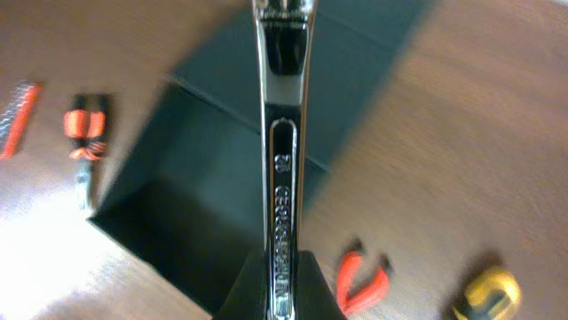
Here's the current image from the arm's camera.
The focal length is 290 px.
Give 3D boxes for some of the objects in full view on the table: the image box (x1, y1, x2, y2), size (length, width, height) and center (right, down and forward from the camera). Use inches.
- orange and black pliers: [64, 94, 110, 210], [6.4, 2.3, 0.7], [-10.9, -0.6, 15.8] in

